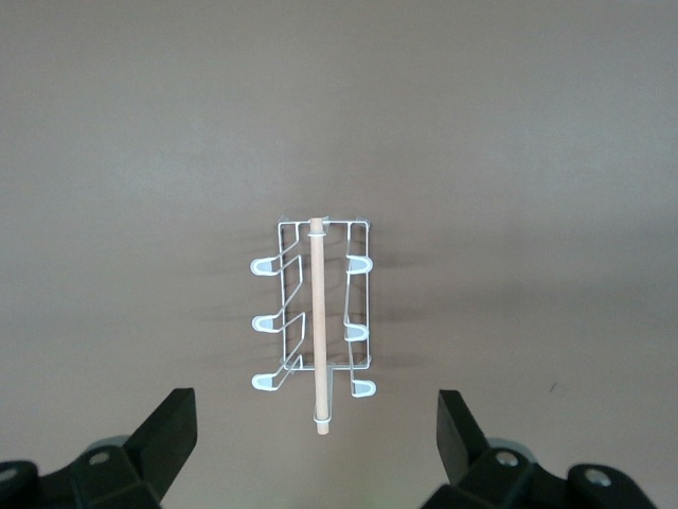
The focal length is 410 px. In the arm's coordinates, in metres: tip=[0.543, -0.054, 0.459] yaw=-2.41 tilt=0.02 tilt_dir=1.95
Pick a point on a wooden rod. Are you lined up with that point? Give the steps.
Wooden rod: pixel (316, 223)
Spot straight below the gripper: (337, 268)
Gap right in the picture: about -0.018 m
Gap up in the picture: about 0.071 m
Picture right, in the arm's axes = (cos(yaw), sin(yaw)) = (cos(-2.41), sin(-2.41)) = (-0.744, -0.668)
Picture up, in the arm's axes = (-sin(yaw), cos(yaw)) = (0.668, -0.744)
Move = gap right * picture right + gap up * picture up = -0.018 * (-0.744, -0.668) + 0.071 * (0.668, -0.744) = (0.061, -0.041) m
New position = tip + move = (0.543, -0.054) + (0.061, -0.041) = (0.604, -0.095) m
Distance to move = sqrt(0.061^2 + (-0.041)^2) = 0.073 m
Lined up (within 0.02 m)? 0.073 >= 0.02, so no
